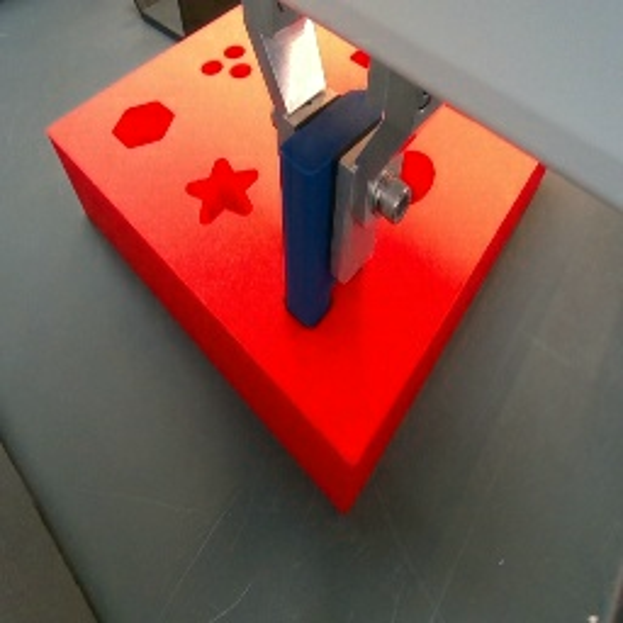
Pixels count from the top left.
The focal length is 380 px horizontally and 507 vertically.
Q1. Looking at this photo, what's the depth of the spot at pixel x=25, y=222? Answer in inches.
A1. 10.3in

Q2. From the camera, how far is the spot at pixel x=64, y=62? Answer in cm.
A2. 35.7cm

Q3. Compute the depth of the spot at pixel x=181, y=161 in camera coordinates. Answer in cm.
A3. 20.8cm

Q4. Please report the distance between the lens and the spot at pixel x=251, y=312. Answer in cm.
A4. 16.2cm

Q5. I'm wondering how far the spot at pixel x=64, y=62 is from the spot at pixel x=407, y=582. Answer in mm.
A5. 427mm

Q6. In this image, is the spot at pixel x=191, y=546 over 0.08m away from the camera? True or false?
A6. true

